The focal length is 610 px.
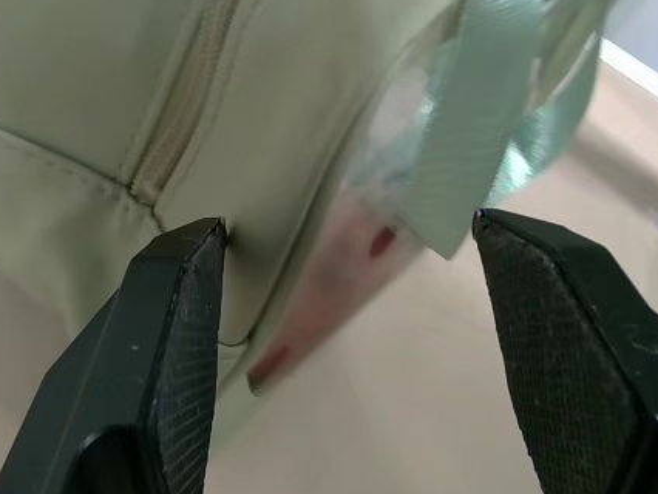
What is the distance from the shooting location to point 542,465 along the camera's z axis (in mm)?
83

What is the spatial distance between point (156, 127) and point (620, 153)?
0.48 metres

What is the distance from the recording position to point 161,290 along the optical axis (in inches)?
2.83

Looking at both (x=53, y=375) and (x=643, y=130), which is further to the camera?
(x=643, y=130)

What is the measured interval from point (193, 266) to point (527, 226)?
0.159 feet

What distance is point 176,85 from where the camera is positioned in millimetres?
96

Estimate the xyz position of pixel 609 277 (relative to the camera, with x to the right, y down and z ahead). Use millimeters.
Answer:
(33, 3, 73)

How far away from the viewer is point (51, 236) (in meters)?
0.14

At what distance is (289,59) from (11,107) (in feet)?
0.20

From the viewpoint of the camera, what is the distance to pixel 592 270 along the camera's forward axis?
0.243ft

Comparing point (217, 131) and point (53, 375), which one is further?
point (217, 131)

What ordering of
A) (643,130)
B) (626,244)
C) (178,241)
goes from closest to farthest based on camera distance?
(178,241) < (626,244) < (643,130)

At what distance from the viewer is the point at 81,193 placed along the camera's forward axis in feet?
0.40

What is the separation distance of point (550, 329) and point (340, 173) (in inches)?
1.60

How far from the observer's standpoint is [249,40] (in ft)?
0.29

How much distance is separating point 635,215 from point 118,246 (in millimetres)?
398

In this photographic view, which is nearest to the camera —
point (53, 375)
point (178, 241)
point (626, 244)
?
point (53, 375)

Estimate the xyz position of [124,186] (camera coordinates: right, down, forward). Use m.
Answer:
(-0.038, -0.012, 0.112)

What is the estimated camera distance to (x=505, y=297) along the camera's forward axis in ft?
0.31

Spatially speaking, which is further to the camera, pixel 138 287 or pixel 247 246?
pixel 247 246

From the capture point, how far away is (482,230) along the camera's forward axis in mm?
105

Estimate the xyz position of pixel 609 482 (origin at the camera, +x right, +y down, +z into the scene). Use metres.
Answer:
(0.028, 0.024, 0.065)

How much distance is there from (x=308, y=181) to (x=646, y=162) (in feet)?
1.61
